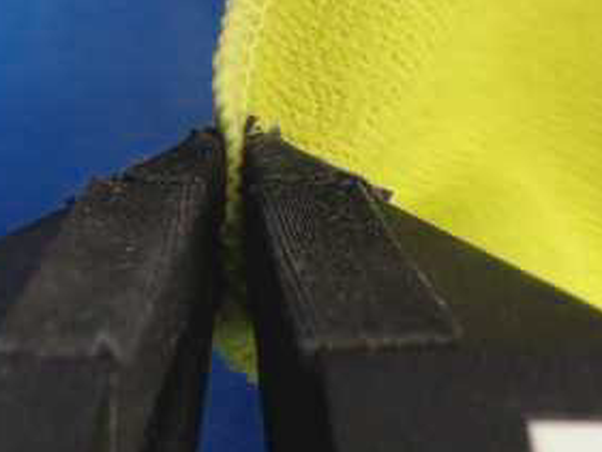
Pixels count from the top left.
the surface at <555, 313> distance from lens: 8.7 centimeters
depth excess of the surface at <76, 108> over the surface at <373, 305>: 10.6 centimeters
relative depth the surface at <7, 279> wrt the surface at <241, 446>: -8.7 centimeters
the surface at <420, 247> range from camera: 10.3 centimeters
